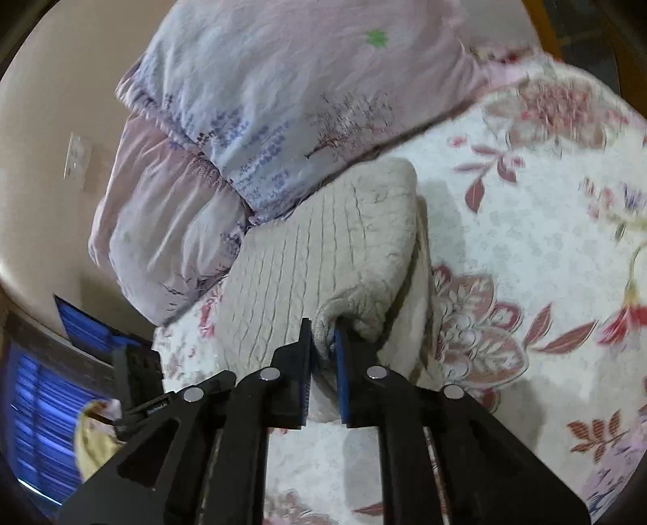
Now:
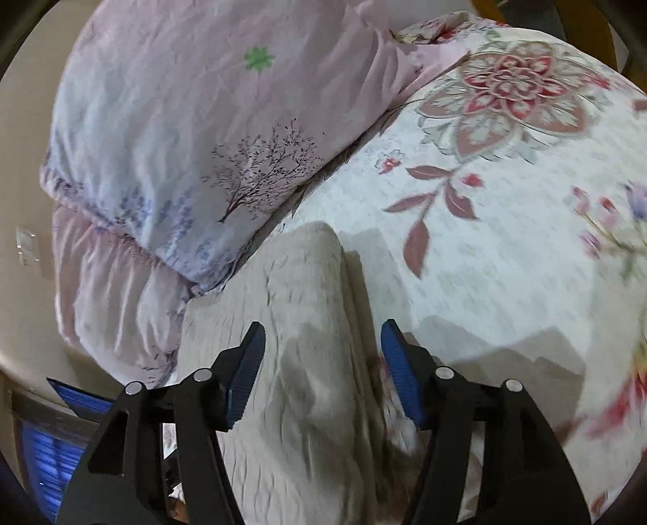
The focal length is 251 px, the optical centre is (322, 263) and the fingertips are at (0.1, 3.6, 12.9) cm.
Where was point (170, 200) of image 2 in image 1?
[267, 126]
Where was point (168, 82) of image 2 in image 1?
[298, 31]
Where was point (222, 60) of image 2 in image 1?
[348, 29]
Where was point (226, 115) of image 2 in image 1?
[342, 71]
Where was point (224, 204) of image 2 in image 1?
[314, 142]
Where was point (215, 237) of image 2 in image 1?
[295, 169]
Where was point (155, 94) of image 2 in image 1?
[284, 37]
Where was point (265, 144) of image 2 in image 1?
[366, 102]
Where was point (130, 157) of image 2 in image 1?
[240, 82]
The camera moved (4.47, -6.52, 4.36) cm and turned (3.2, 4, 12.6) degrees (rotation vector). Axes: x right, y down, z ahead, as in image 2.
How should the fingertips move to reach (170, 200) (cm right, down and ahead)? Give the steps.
In image 1: (267, 126)
Lens distortion: too large to triangulate
Depth by eye ≈ 23.1 cm
Right of the camera ≈ -16.6 cm
Down from the camera ≈ -6.8 cm
From the fingertips = (right, down, depth) - fingertips = (-16.6, -6.8, 23.1) - (0.1, 3.6, 12.9) = (-16.7, -10.4, 10.2) cm
If I closed now, would that point be between the fingertips? no
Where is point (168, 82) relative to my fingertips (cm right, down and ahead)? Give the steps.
In image 1: (298, 31)
Lens distortion: too large to triangulate
Depth by eye ≈ 14.5 cm
Right of the camera ≈ -13.6 cm
Down from the camera ≈ -15.9 cm
From the fingertips = (right, down, depth) - fingertips = (-13.6, -15.9, 14.5) - (0.1, 3.6, 12.9) = (-13.7, -19.5, 1.6) cm
If I closed now, would that point be between the fingertips? no
